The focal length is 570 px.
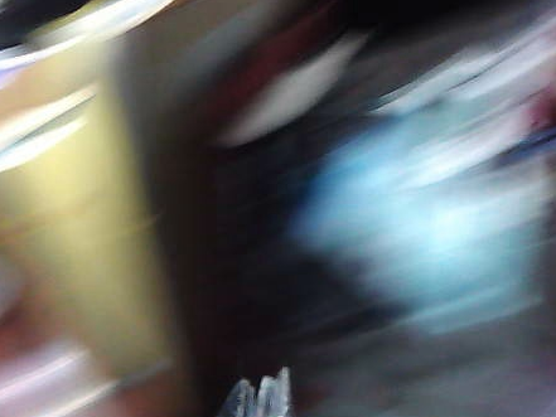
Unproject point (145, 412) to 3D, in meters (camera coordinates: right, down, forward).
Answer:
(-0.105, 0.163, 0.478)

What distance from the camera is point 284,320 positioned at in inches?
15.71

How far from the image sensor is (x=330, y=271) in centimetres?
35.9

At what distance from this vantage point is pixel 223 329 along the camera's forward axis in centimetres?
43.0

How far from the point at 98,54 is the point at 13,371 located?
0.397 meters

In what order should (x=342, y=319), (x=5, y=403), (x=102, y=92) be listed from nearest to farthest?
(x=102, y=92) < (x=342, y=319) < (x=5, y=403)

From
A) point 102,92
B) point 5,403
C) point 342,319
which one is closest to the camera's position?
point 102,92

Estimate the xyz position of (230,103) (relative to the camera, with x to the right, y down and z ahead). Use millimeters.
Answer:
(-27, -60, 325)

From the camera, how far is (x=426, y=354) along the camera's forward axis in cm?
37.6

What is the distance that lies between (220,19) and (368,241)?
6.04 inches

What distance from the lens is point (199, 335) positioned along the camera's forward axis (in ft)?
1.360

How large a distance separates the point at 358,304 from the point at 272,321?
0.070 metres

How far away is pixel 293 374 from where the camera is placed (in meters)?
0.424

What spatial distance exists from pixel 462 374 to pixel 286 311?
0.123 meters

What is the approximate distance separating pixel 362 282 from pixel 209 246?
10.2cm

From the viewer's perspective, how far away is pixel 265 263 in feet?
1.240

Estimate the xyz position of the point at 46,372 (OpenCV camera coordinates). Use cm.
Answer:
(-20.9, 14.7, 54.2)

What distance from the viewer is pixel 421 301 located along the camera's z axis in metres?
0.353

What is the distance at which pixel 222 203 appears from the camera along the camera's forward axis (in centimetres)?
35.6

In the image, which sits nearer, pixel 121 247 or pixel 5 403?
pixel 121 247

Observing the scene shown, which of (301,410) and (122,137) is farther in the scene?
(301,410)

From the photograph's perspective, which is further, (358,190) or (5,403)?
(5,403)

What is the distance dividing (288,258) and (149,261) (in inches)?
3.35
